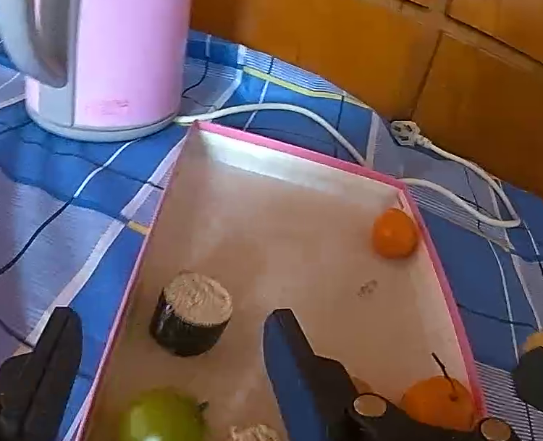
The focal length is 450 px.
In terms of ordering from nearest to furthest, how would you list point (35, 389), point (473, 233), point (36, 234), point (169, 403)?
1. point (35, 389)
2. point (169, 403)
3. point (36, 234)
4. point (473, 233)

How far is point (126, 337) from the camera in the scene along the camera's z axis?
0.649ft

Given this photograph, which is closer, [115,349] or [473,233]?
[115,349]

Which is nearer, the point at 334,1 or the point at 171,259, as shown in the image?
the point at 171,259

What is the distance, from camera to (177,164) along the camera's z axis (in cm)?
29.3

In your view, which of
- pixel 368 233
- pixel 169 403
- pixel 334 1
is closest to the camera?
pixel 169 403

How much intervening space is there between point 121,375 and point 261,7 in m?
0.44

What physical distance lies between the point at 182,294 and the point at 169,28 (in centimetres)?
22.5

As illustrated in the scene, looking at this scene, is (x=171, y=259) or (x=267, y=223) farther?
(x=267, y=223)

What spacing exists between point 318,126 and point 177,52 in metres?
0.19

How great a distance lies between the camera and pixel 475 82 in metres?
0.50

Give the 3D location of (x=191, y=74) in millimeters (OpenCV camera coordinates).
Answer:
(-88, -168, 486)

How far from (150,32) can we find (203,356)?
239 millimetres

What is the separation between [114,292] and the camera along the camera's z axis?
0.735 ft

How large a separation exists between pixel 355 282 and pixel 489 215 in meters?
0.24

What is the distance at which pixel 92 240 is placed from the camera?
0.820 feet

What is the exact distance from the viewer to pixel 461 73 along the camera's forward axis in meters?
0.49

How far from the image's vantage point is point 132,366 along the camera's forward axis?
18.8cm

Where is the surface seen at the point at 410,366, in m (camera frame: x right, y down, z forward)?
(0.087, 0.087, 0.251)

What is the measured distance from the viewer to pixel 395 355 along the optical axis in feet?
0.83

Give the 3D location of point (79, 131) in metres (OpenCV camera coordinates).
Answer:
(-0.151, -0.071, 0.325)

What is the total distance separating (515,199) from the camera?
0.50m

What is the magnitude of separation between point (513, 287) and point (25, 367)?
1.291ft
